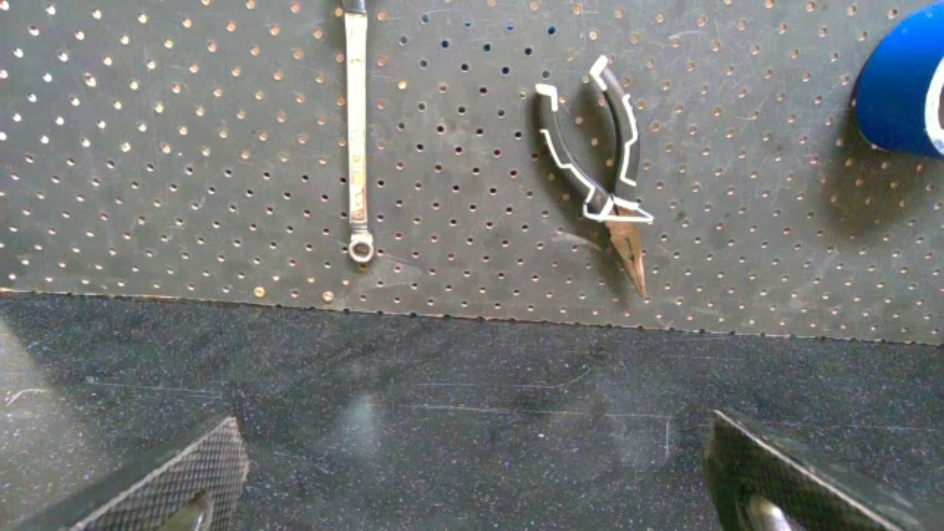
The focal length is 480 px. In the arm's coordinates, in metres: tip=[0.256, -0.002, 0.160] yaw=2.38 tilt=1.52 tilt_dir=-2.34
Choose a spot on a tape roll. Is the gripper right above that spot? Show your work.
Tape roll: at (900, 112)
Where the gripper would land: below the image
Offset right in the image ~ 0.255 m
Offset up in the image ~ 0.238 m
Image right, in the arm's axes = (cos(yaw), sin(yaw)) = (cos(2.38), sin(2.38)) = (-0.724, 0.690)
Image up, in the arm's axes = (-sin(yaw), cos(yaw)) = (-0.690, -0.724)
Move = offset right * image right + offset up * image up = 0.255 * (-0.724, 0.690) + 0.238 * (-0.690, -0.724) = (-0.349, 0.004) m
New position = tip + move = (0.256, -0.002) + (-0.349, 0.004) = (-0.093, 0.002) m
Length of the move = sqrt((-0.349)**2 + 0.004**2) = 0.349 m
Lined up (within 0.02 m)? 0.349 >= 0.02, so no
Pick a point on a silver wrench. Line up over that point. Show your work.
Silver wrench: at (359, 80)
Where the gripper would land: below the image
Offset right in the image ~ -0.077 m
Offset up in the image ~ 0.253 m
Image right, in the arm's axes = (cos(yaw), sin(yaw)) = (cos(2.38), sin(2.38)) = (-0.724, 0.690)
Image up, in the arm's axes = (-sin(yaw), cos(yaw)) = (-0.690, -0.724)
Move = offset right * image right + offset up * image up = -0.077 * (-0.724, 0.690) + 0.253 * (-0.690, -0.724) = (-0.119, -0.236) m
New position = tip + move = (0.256, -0.002) + (-0.119, -0.236) = (0.137, -0.238) m
Length of the move = sqrt((-0.119)**2 + (-0.236)**2) = 0.264 m
Lined up before moving (within 0.02 m)? 0.264 >= 0.02, so no
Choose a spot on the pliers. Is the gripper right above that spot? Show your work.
Pliers: at (611, 208)
Where the gripper would land: below the image
Offset right in the image ~ 0.101 m
Offset up in the image ~ 0.248 m
Image right, in the arm's axes = (cos(yaw), sin(yaw)) = (cos(2.38), sin(2.38)) = (-0.724, 0.690)
Image up, in the arm's axes = (-sin(yaw), cos(yaw)) = (-0.690, -0.724)
Move = offset right * image right + offset up * image up = 0.101 * (-0.724, 0.690) + 0.248 * (-0.690, -0.724) = (-0.244, -0.110) m
New position = tip + move = (0.256, -0.002) + (-0.244, -0.110) = (0.012, -0.112) m
Length of the move = sqrt((-0.244)**2 + (-0.110)**2) = 0.268 m
Lined up (within 0.02 m)? 0.268 >= 0.02, so no
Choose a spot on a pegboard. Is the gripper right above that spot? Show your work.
Pegboard: at (174, 154)
Where the gripper would land: below the image
Offset right in the image ~ -0.201 m
Offset up in the image ~ 0.245 m
Image right, in the arm's axes = (cos(yaw), sin(yaw)) = (cos(2.38), sin(2.38)) = (-0.724, 0.690)
Image up, in the arm's axes = (-sin(yaw), cos(yaw)) = (-0.690, -0.724)
Move = offset right * image right + offset up * image up = -0.201 * (-0.724, 0.690) + 0.245 * (-0.690, -0.724) = (-0.024, -0.316) m
New position = tip + move = (0.256, -0.002) + (-0.024, -0.316) = (0.232, -0.318) m
Length of the move = sqrt((-0.024)**2 + (-0.316)**2) = 0.317 m
Lined up (within 0.02 m)? 0.317 >= 0.02, so no
